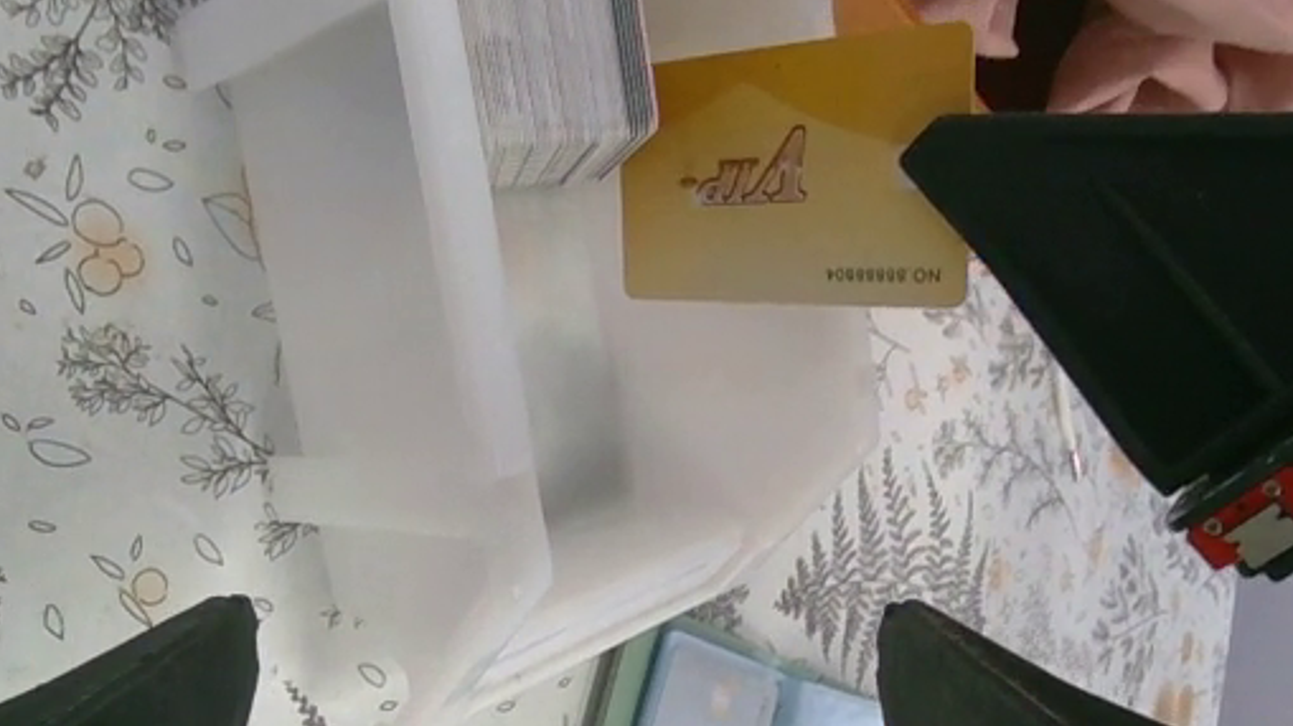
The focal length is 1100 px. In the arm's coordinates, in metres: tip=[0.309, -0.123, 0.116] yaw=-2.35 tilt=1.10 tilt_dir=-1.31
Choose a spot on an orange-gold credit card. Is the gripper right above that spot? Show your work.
Orange-gold credit card: at (778, 217)
Spot straight below the gripper: (201, 573)
Offset right in the picture ≈ 0.087 m
Offset up in the picture ≈ 0.075 m
Picture right, in the arm's axes = (cos(yaw), sin(yaw)) = (cos(-2.35), sin(-2.35)) = (-0.703, -0.711)
Picture up, in the arm's axes = (-sin(yaw), cos(yaw)) = (0.711, -0.703)
Move = offset right * picture right + offset up * picture up = 0.087 * (-0.703, -0.711) + 0.075 * (0.711, -0.703) = (-0.008, -0.115) m
Goal = tip + move = (0.309, -0.123) + (-0.008, -0.115) = (0.301, -0.238) m
Length of the move = sqrt((-0.008)^2 + (-0.115)^2) = 0.115 m
Lined up (within 0.02 m)? 0.115 >= 0.02, so no
